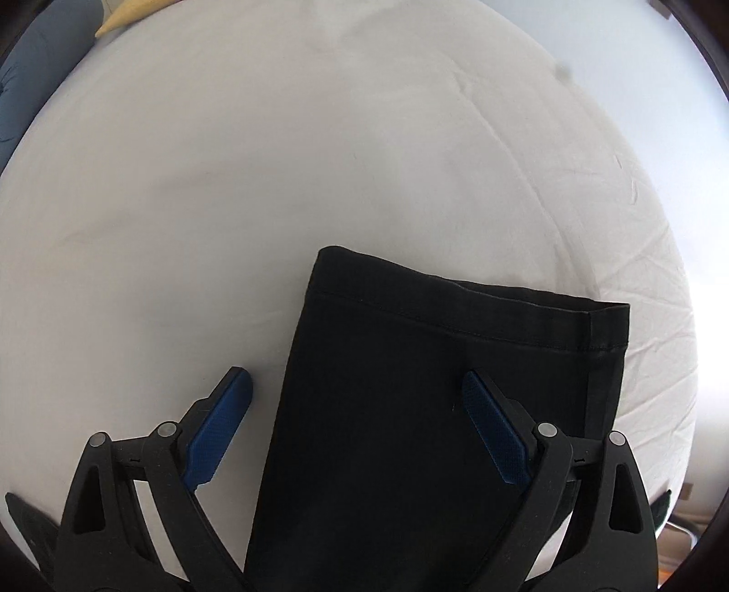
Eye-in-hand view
(1) Please compute the straight-line distance between point (454, 245) and point (531, 385).
A: 9 cm
B: 5 cm
Solution: A: 9 cm
(2) depth from camera for point (397, 270)
A: 13 cm
B: 6 cm
Solution: A: 13 cm
(3) Please tell me the depth of point (285, 461) as seen from the camera.
A: 7 cm
B: 11 cm
Solution: B: 11 cm
(4) How far back from the lens is point (188, 315)?
A: 2 cm
B: 7 cm
C: 12 cm
D: 4 cm
Solution: C: 12 cm
